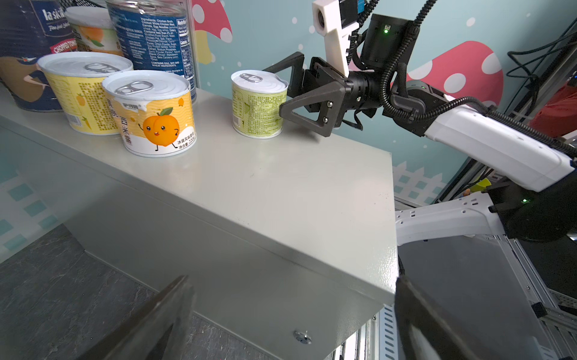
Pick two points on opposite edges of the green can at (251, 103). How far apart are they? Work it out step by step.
Actual size ≈ 6.1 cm
Edges: (232, 102), (279, 106)
Apparent size = √((279 - 232)² + (106 - 102)²) = 47 px
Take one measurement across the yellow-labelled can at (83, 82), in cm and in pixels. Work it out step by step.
Actual size ≈ 8.5 cm
Edges: (81, 132), (85, 52)
Apparent size = √((85 - 81)² + (132 - 52)²) = 80 px
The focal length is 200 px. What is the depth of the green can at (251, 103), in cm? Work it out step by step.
Distance from the camera = focal length · actual size / apparent size = 200 · 6.1 / 47 = 26.0 cm
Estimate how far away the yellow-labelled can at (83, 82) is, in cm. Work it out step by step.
Distance from the camera = focal length · actual size / apparent size = 200 · 8.5 / 80 = 21.2 cm
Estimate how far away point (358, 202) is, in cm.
21.9
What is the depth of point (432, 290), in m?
0.537
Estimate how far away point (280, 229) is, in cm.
17.7
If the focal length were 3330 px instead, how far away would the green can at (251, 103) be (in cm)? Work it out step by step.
Distance from the camera = focal length · actual size / apparent size = 3330 · 6.1 / 47 = 432.2 cm
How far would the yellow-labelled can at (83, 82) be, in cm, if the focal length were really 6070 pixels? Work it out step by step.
Distance from the camera = focal length · actual size / apparent size = 6070 · 8.5 / 80 = 644.9 cm
